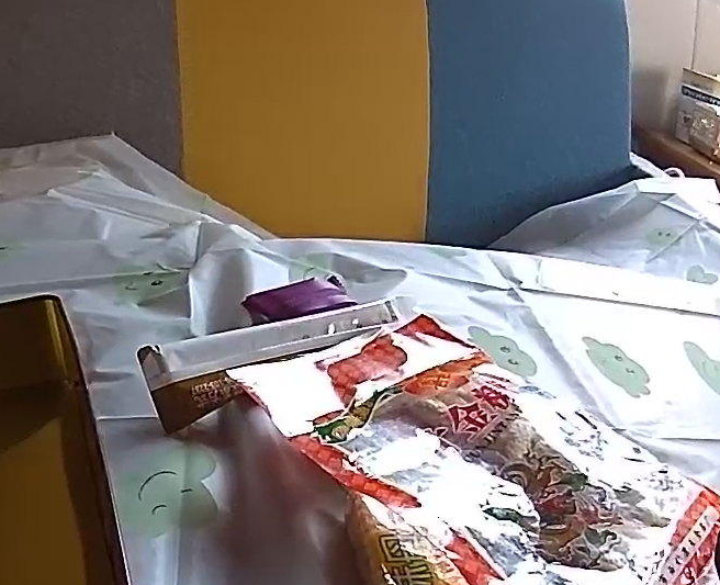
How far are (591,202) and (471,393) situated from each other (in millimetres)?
850

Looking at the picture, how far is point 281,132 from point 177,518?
0.841 m

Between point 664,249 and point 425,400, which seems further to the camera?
point 664,249

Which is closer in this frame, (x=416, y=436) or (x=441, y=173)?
(x=416, y=436)

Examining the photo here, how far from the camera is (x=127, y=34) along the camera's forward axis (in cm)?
95.9

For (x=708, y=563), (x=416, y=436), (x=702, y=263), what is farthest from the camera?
(x=702, y=263)

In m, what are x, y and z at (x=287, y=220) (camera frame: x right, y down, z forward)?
(-0.110, -0.115, 1.064)

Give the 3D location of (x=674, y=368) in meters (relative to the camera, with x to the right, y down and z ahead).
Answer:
(0.233, 0.037, 0.458)

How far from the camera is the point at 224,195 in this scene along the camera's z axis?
40.96 inches

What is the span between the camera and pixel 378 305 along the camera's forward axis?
39.1 centimetres

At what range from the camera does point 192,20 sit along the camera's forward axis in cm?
96.9

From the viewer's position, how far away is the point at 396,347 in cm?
34.5

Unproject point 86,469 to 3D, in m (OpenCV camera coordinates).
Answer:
(-0.122, 0.077, 0.276)

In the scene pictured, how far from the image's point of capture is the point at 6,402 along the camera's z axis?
1.035ft

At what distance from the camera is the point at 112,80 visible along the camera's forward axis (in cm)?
96.9

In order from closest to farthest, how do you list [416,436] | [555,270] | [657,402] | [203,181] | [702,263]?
[416,436]
[657,402]
[555,270]
[702,263]
[203,181]

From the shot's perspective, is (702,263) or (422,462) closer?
(422,462)

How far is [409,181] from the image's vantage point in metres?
1.076

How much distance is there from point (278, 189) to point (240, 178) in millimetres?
59

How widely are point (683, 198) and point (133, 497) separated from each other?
0.996m

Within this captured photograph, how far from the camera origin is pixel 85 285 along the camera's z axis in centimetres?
44.3

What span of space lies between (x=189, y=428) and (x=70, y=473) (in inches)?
2.48

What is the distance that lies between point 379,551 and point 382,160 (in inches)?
34.87
